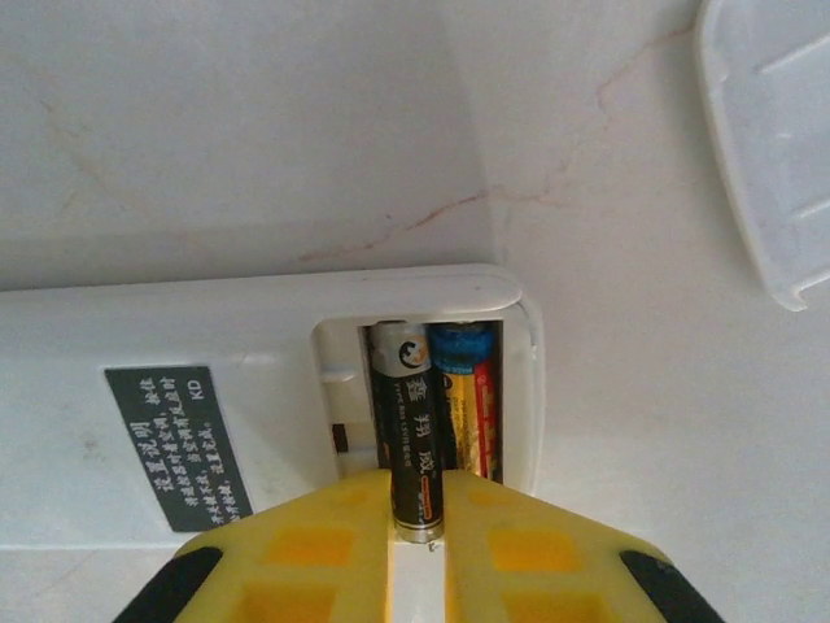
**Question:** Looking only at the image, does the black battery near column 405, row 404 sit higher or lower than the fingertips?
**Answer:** Higher.

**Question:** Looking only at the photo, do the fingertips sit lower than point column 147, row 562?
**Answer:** No.

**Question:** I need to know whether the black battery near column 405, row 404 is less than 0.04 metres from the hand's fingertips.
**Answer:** Yes.

